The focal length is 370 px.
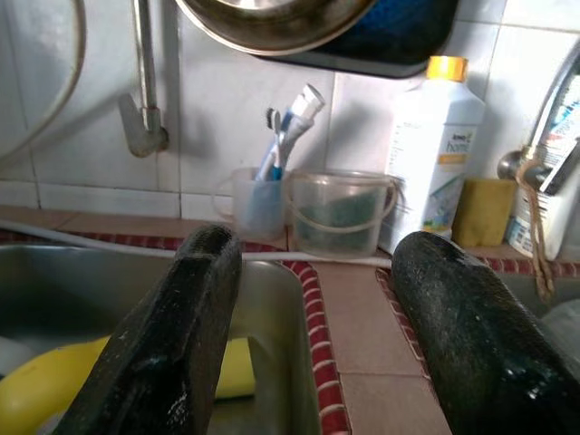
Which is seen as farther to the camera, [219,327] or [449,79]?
[449,79]

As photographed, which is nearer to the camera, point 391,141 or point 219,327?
point 219,327

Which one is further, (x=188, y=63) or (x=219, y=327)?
(x=188, y=63)

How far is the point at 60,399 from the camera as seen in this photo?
317mm

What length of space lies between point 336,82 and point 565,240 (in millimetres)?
361

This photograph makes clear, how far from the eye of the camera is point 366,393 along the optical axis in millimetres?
244

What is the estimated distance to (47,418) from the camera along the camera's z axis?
1.016 feet

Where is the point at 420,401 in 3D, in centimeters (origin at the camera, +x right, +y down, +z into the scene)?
(8.5, 12.4, 24.2)

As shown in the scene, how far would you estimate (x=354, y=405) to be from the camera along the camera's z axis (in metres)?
0.23

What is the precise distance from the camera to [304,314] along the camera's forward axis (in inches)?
13.35

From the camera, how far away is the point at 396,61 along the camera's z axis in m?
0.41

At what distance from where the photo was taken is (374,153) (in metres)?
0.48

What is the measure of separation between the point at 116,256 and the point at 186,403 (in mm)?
407

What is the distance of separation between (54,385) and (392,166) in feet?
1.32

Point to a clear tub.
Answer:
(340,213)

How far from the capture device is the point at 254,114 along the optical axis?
1.517 feet

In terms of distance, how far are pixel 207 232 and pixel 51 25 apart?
468 mm

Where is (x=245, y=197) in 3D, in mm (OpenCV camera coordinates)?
(-56, -22, 435)
